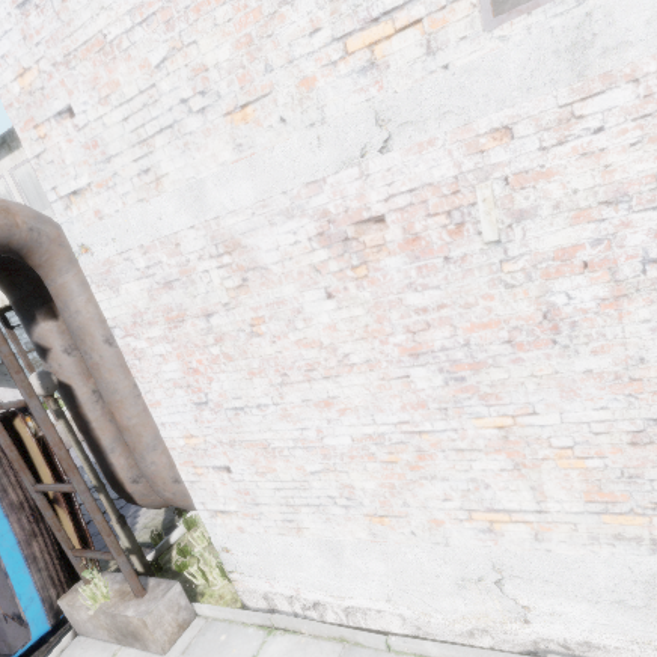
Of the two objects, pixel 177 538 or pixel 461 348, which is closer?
pixel 461 348

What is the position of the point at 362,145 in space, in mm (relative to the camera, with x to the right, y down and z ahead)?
(231, -1174, 3254)

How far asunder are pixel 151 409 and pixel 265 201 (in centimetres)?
274

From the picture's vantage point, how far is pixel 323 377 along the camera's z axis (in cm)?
403

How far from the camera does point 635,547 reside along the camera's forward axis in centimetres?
328

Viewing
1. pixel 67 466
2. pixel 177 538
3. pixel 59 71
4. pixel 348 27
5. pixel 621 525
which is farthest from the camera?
pixel 177 538

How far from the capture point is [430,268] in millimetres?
3311

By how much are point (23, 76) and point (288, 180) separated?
261 centimetres

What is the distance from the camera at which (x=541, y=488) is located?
346cm

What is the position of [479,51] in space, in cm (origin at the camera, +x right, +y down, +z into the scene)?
(85, -152, 279)

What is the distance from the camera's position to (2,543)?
604 centimetres

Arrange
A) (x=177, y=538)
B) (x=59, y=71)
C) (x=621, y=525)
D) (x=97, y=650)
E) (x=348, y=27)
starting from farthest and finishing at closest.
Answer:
1. (x=177, y=538)
2. (x=97, y=650)
3. (x=59, y=71)
4. (x=621, y=525)
5. (x=348, y=27)

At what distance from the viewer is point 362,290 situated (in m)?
3.60

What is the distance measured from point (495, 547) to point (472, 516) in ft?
1.13

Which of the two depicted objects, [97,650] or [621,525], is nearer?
[621,525]

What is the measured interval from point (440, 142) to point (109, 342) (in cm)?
454

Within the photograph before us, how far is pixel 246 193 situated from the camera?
3774mm

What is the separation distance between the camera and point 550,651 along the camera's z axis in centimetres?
392

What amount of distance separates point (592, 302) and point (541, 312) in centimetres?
30

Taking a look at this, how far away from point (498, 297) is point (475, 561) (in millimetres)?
2368

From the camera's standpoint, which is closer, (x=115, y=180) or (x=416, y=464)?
(x=416, y=464)

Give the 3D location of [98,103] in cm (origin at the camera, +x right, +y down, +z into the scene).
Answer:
(-181, -176, 412)

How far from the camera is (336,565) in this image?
4772mm
